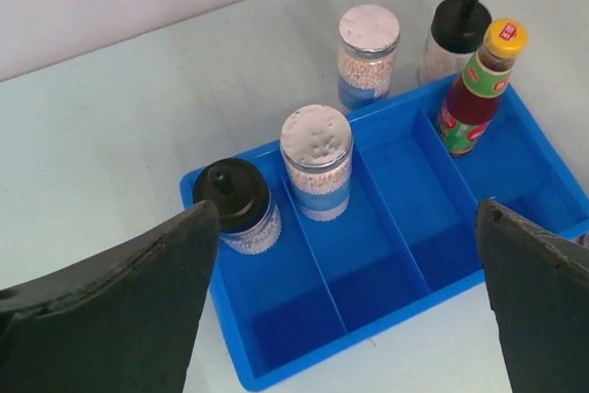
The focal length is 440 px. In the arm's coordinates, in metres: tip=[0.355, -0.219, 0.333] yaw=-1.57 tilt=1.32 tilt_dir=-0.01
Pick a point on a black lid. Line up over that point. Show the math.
Black lid: at (462, 16)
Going straight down, the gripper lands at: (339, 311)
Offset right in the image: about 0.126 m
Offset up in the image: about 0.283 m
Image right, in the arm's axes = (cos(yaw), sin(yaw)) = (cos(-1.57), sin(-1.57)) = (0.001, -1.000)
Image up, in the arm's axes = (-sin(yaw), cos(yaw)) = (1.000, 0.001)
Move = offset right * image right + offset up * image up = 0.126 * (0.001, -1.000) + 0.283 * (1.000, 0.001) = (0.283, -0.126) m
New position = tip + move = (0.355, -0.219) + (0.283, -0.126) = (0.638, -0.345) m
Length of the move = sqrt(0.283^2 + (-0.126)^2) = 0.310 m
Lined up before the move (within 0.02 m)? 0.310 >= 0.02, so no
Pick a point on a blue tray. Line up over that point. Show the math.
Blue tray: at (353, 273)
Going straight down, the gripper lands at: (339, 311)
Offset right in the image: about 0.014 m
Offset up in the image: about 0.038 m
Image right, in the arm's axes = (cos(yaw), sin(yaw)) = (cos(-1.57), sin(-1.57)) = (0.001, -1.000)
Image up, in the arm's axes = (-sin(yaw), cos(yaw)) = (1.000, 0.001)
Move = offset right * image right + offset up * image up = 0.014 * (0.001, -1.000) + 0.038 * (1.000, 0.001) = (0.038, -0.014) m
New position = tip + move = (0.355, -0.219) + (0.038, -0.014) = (0.393, -0.233) m
Length of the move = sqrt(0.038^2 + (-0.014)^2) = 0.040 m
Lined up before the move (within 0.02 m)? 0.040 >= 0.02, so no
